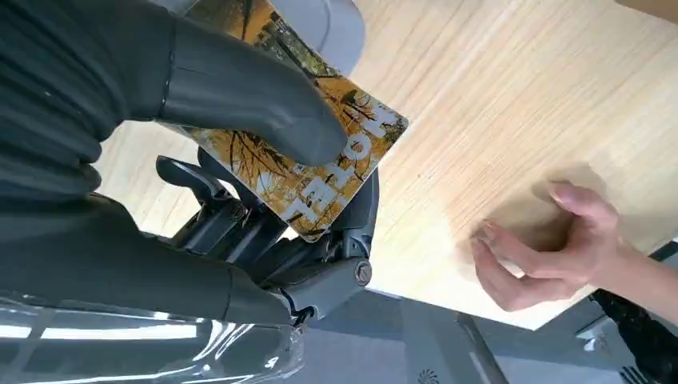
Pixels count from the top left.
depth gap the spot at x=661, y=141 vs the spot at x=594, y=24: 0.072 meters
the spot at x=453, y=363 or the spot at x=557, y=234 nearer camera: the spot at x=557, y=234
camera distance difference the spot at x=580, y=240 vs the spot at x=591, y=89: 0.059 meters
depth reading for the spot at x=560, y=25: 0.199 meters
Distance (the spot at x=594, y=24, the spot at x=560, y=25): 0.023 meters
